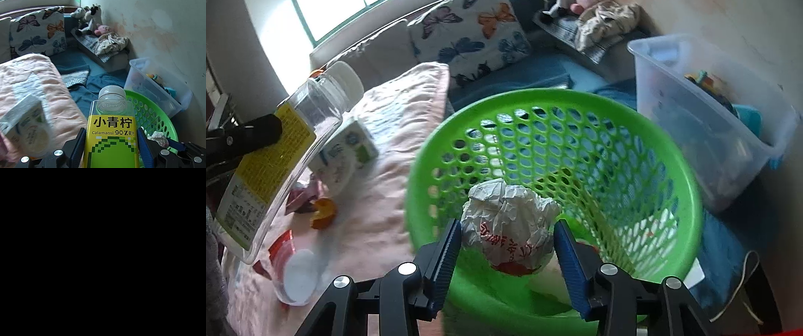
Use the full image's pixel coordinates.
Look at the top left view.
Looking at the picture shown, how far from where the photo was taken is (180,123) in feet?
2.628

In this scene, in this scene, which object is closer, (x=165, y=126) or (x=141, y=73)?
(x=165, y=126)

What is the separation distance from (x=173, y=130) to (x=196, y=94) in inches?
22.67

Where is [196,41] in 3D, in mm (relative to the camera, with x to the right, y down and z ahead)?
(620, -324, 584)

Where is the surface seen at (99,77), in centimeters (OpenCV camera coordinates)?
(-2.8, -4.8, 91.6)

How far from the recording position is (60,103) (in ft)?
0.971

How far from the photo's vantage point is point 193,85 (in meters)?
0.676

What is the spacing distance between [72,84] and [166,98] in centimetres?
58.9

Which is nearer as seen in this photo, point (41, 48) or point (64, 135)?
point (64, 135)

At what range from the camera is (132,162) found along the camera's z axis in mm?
82

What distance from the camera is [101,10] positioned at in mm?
1154

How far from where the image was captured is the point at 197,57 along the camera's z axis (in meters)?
0.604

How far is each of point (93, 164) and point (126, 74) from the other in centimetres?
101.6

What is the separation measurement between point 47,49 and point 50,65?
0.704 meters

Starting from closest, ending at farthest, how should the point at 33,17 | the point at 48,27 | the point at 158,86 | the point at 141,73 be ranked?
1. the point at 158,86
2. the point at 141,73
3. the point at 33,17
4. the point at 48,27

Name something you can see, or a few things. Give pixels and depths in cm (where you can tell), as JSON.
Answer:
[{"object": "clear juice bottle", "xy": [111, 154]}, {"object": "basket", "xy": [155, 115], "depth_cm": 39.7}, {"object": "paper ball", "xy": [159, 138], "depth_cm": 21.1}]

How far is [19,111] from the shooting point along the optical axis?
0.595 feet

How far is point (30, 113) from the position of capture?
195mm
